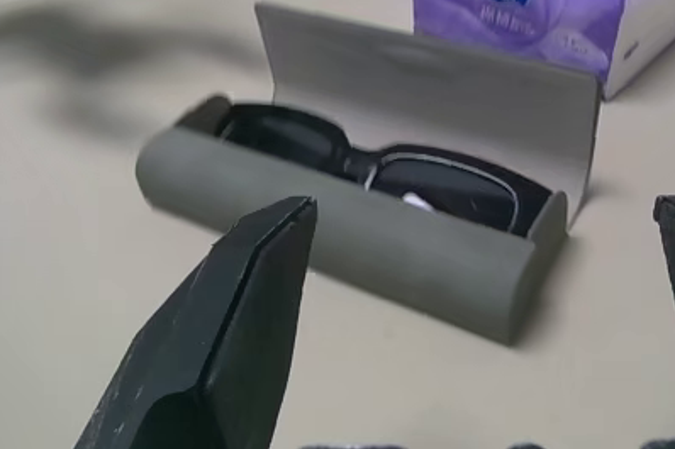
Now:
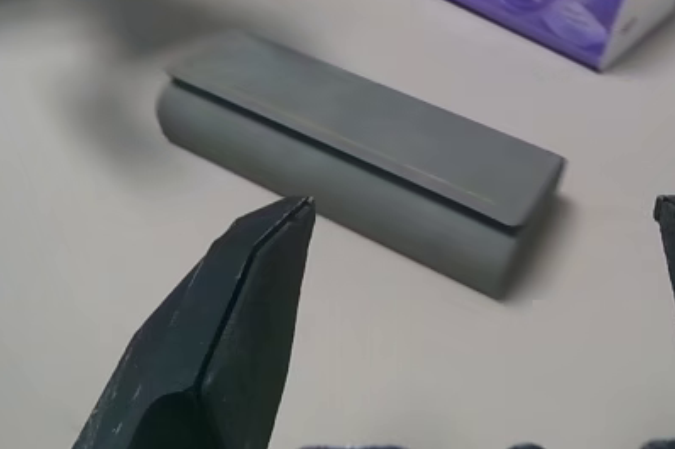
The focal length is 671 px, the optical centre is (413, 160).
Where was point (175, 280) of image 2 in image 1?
hidden
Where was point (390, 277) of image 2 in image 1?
[389, 328]
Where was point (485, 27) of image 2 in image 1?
hidden
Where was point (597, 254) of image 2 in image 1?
[619, 287]
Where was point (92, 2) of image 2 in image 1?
[81, 78]
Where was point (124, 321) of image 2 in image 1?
[95, 397]
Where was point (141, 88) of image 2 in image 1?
[126, 156]
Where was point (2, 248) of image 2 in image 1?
out of view
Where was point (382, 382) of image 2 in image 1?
hidden
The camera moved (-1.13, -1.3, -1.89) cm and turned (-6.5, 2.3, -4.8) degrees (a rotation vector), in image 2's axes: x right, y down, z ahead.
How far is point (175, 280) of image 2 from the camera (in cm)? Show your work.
Match in image 1: hidden, so can't triangulate
Depth by eye ~ 22.1 cm
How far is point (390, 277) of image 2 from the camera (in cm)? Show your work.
Match in image 1: (389, 328)
Lens distortion: small
Corrected for the turn = (389, 328) rotated by (6.5, -2.3, 4.8) degrees = (352, 246)
Shift in x = 352 - 390 = -38 px
Pixels from centre = 352 - 413 = -61 px
Depth = (focal length * move right - pixels from centre * move ahead) / shift = (671 * (-1.13) - (-61) * (-1.89)) / (-38) = (-758.23 - 115.29) / (-38) = -873.52 / (-38) = 23.0 cm
